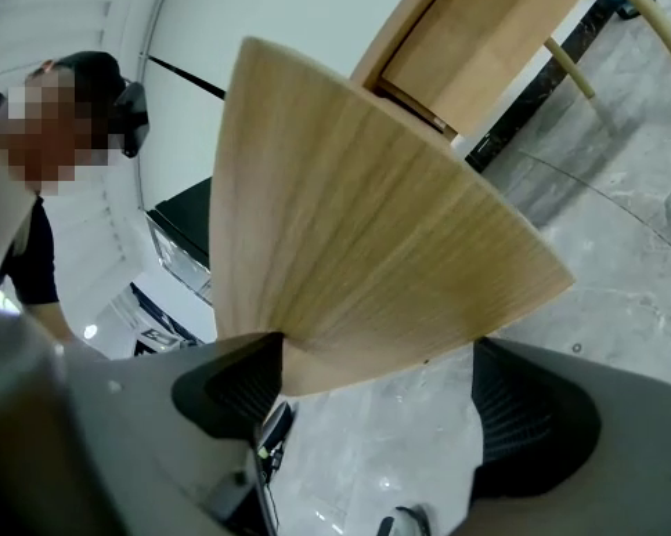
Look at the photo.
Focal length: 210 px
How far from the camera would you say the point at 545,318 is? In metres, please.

Around 0.248 metres.

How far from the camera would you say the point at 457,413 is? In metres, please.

Around 0.342 metres.

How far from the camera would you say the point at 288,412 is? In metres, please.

Around 1.350 metres.

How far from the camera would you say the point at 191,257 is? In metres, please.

Around 0.735 metres.

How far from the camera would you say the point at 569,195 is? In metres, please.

Around 0.278 metres.

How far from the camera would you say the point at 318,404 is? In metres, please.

Around 1.009 metres.

